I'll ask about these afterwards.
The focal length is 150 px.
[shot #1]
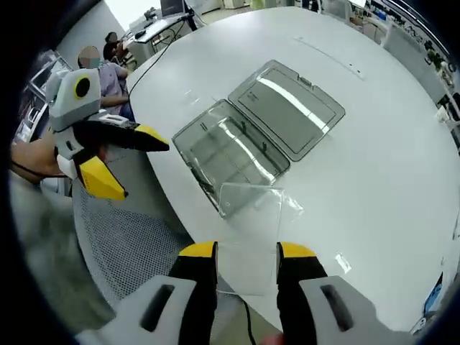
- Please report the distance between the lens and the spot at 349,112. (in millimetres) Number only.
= 247
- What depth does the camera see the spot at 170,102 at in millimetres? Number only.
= 324
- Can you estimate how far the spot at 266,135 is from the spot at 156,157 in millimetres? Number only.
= 233
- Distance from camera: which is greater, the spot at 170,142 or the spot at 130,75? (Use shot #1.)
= spot at 130,75
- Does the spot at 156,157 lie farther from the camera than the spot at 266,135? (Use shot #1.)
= yes
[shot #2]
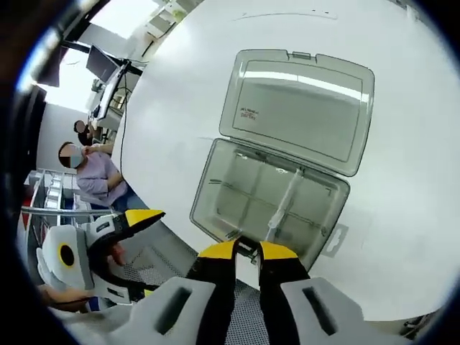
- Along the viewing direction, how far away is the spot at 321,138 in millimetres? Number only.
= 136
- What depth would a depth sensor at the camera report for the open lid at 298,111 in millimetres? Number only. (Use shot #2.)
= 143
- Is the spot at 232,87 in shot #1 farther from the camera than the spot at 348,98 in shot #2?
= yes
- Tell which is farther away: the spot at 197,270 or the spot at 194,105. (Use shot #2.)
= spot at 194,105
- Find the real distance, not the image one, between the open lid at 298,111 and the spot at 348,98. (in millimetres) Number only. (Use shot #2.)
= 58
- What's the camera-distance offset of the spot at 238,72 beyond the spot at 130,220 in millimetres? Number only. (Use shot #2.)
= 25
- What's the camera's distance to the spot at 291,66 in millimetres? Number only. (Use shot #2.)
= 130
